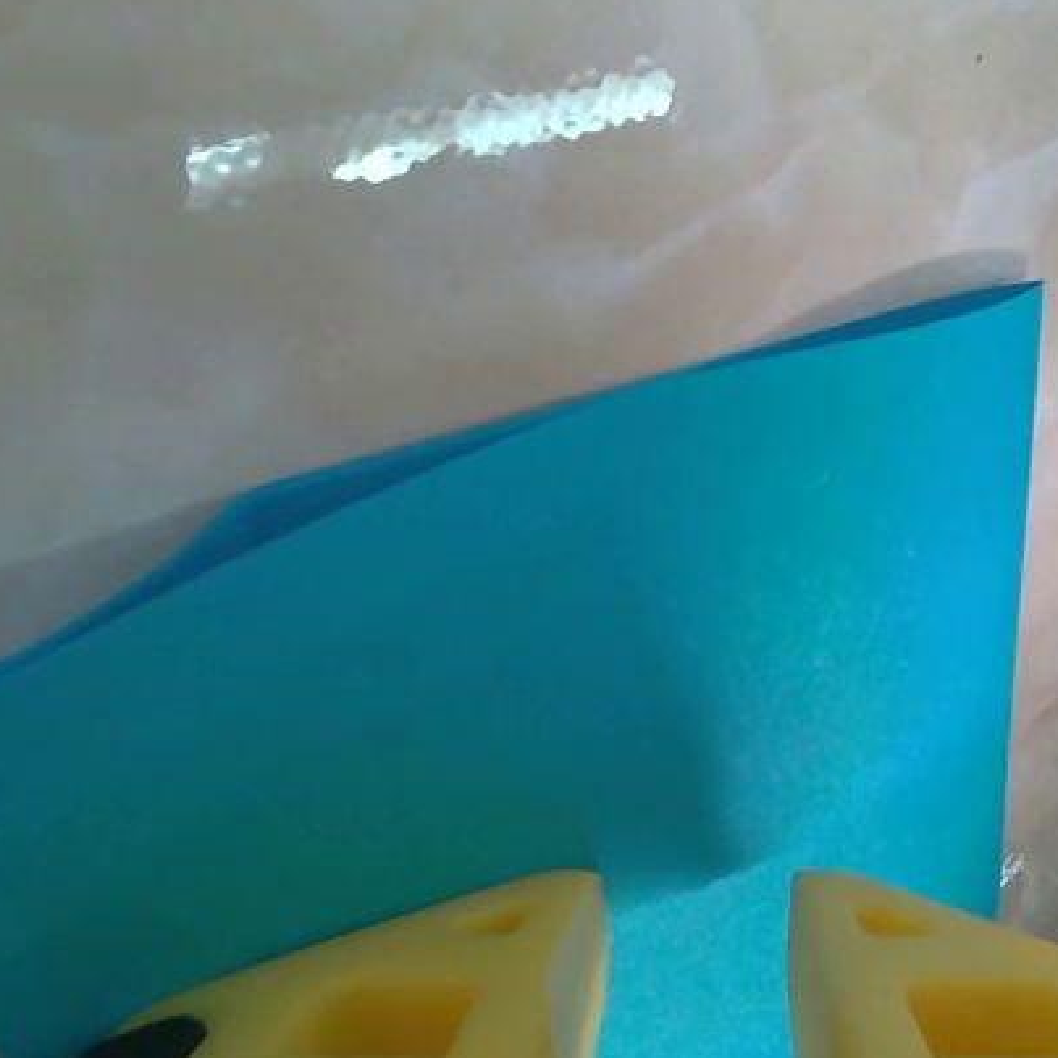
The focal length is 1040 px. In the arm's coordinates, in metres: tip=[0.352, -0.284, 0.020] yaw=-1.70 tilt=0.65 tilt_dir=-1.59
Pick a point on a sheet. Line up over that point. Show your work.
Sheet: at (649, 584)
Spot straight below the gripper: (669, 896)
Offset right in the picture ≈ -0.002 m
Offset up in the picture ≈ 0.033 m
Picture right, in the arm's axes = (cos(yaw), sin(yaw)) = (cos(-1.70), sin(-1.70)) = (-0.129, -0.992)
Picture up, in the arm's axes = (-sin(yaw), cos(yaw)) = (0.992, -0.129)
Move = offset right × picture right + offset up × picture up = -0.002 × (-0.129, -0.992) + 0.033 × (0.992, -0.129) = (0.033, -0.002) m
Goal = tip + move = (0.352, -0.284) + (0.033, -0.002) = (0.385, -0.286) m
Length of the move = √(0.033² + (-0.002)²) = 0.033 m
Lined up before moving (within 0.02 m)? 0.033 ≥ 0.02, so no
